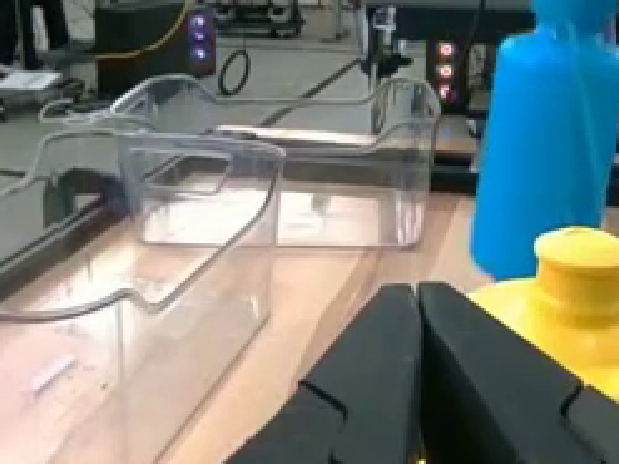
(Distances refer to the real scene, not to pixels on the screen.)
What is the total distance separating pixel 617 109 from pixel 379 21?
2.524 feet

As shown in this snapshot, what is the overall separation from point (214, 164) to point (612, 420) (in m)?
0.576

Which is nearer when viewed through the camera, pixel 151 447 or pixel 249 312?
pixel 151 447

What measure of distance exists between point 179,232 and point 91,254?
6.9 cm

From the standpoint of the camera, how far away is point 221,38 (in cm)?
567.3

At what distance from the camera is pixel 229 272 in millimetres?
457

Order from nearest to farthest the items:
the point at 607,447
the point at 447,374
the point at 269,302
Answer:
1. the point at 607,447
2. the point at 447,374
3. the point at 269,302

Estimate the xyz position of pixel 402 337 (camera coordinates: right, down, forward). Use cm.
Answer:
(1.0, 1.1, 8.7)

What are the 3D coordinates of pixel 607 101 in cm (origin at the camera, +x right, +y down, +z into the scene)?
(15.7, -6.8, 41.5)

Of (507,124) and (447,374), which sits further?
(507,124)

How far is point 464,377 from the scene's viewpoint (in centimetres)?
8.0

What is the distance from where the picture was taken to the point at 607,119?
41.9 centimetres

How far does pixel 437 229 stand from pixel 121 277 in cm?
25.7

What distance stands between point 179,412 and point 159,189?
262 mm

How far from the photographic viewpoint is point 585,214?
43.0 cm

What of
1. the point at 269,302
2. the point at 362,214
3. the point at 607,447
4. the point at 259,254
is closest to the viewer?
the point at 607,447

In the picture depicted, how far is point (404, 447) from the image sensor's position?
65 mm

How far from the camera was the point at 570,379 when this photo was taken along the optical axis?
77mm

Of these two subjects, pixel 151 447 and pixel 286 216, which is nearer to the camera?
pixel 151 447

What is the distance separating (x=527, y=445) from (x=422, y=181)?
0.595 metres

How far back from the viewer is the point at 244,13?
5.570 metres

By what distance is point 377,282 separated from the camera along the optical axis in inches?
22.93

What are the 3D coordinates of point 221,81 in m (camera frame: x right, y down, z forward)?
(-0.530, -0.921, 4.930)
